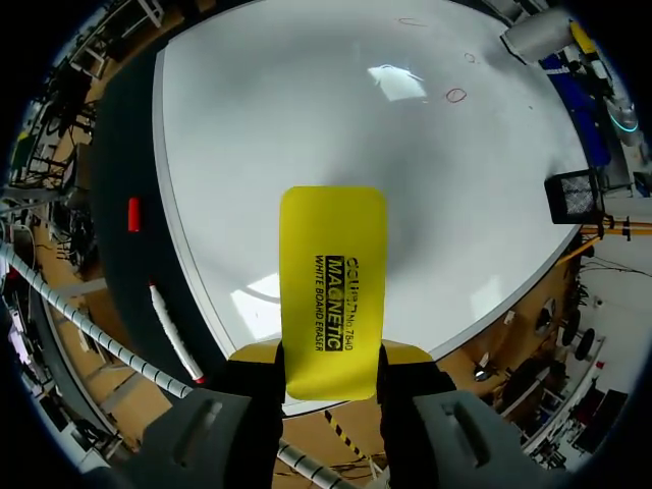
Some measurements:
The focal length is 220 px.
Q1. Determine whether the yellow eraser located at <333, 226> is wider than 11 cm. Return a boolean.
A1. false

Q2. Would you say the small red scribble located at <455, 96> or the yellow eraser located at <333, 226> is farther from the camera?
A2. the small red scribble

